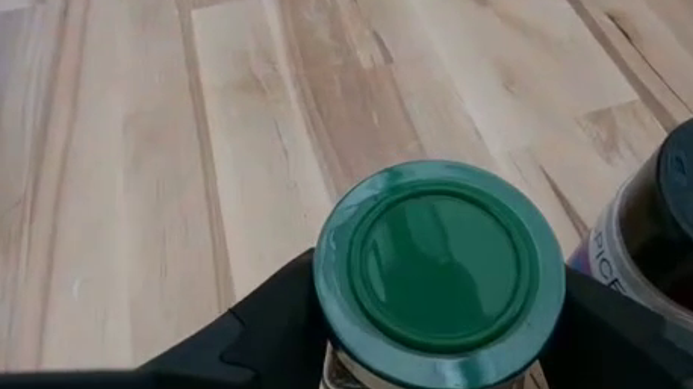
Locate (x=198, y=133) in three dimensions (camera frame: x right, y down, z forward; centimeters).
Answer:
(-7.6, -3.1, 26.0)

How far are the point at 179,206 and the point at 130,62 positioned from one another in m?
0.11

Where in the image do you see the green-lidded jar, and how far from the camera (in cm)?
(438,277), 8.4 cm

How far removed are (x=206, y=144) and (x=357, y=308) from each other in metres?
0.19

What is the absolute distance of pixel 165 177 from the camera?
248 millimetres

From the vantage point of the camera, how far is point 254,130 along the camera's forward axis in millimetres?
258

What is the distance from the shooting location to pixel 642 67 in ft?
0.85

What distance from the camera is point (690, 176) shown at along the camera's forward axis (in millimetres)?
100

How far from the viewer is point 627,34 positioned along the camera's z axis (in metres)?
0.27

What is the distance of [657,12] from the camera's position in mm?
277

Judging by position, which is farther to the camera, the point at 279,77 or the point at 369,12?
the point at 369,12

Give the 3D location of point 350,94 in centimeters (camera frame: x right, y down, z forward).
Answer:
(0.3, -5.4, 26.5)

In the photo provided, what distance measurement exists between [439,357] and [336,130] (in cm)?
18.6

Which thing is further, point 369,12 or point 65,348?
point 369,12

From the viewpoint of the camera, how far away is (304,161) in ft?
0.81

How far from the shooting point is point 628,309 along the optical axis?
0.07 m

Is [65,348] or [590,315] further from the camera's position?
[65,348]

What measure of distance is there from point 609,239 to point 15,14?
361mm
